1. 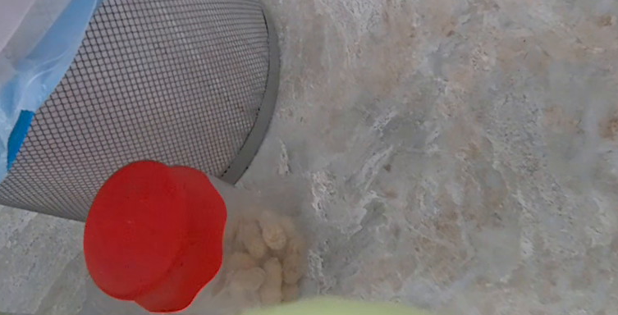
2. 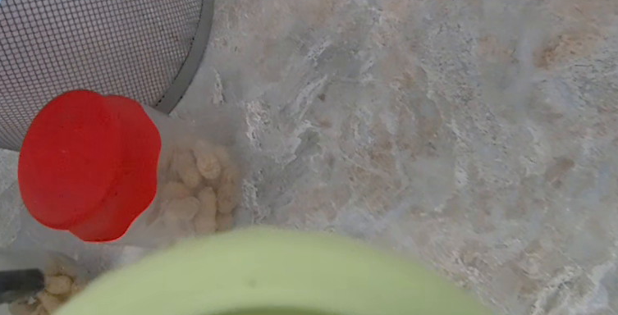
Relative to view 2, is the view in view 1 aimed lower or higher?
higher

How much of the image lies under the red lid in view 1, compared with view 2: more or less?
less

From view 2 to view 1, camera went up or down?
up

